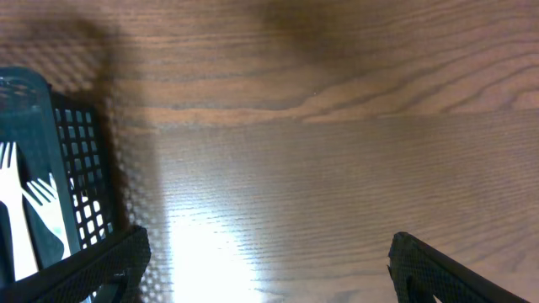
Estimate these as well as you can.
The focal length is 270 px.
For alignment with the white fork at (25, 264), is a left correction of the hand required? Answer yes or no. Yes.
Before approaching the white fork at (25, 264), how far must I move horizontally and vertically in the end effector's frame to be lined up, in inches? Left by 8.8 inches, down by 5.1 inches.
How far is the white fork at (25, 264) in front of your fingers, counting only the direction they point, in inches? 4.4 inches.
